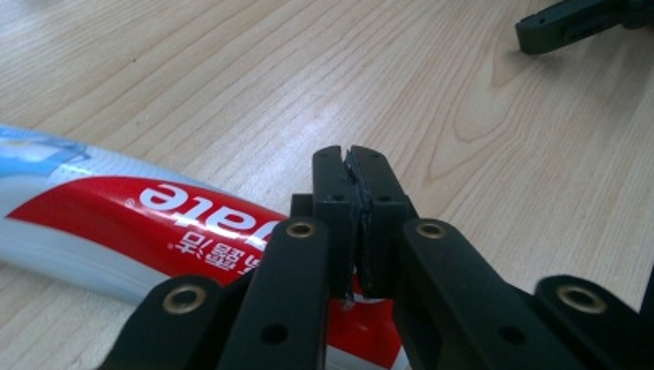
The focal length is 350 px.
I need to know which is nearer the camera, pixel 490,344 or pixel 208,229.
Pixel 490,344.

Quick sanity check: pixel 200,202 more than 72 millimetres out from the camera? Reply YES or NO.
YES.

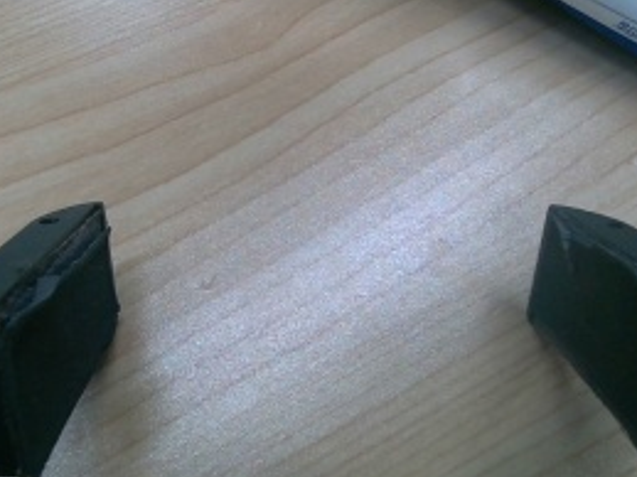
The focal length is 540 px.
I need to know which is nearer the camera, pixel 79,50 or pixel 188,409.
Pixel 188,409.

Quick sanity check: pixel 566,411 more than 200 millimetres out from the camera? Reply YES or NO.
NO.

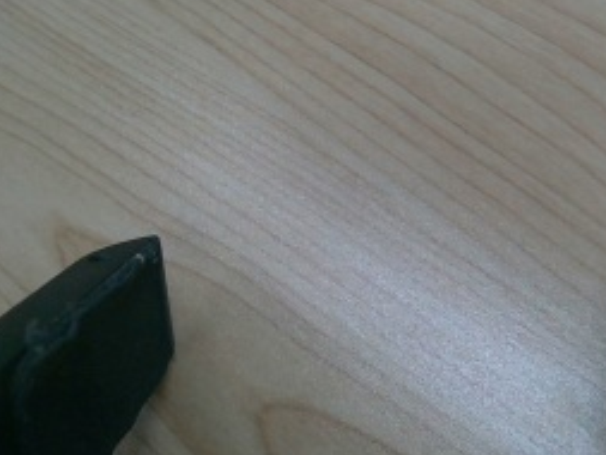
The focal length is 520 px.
I need to know which is nearer the camera, pixel 386,15 or pixel 485,209.
Pixel 485,209.

Quick sanity check: pixel 580,350 more than 58 millimetres out from the camera? Reply YES or NO.
YES.

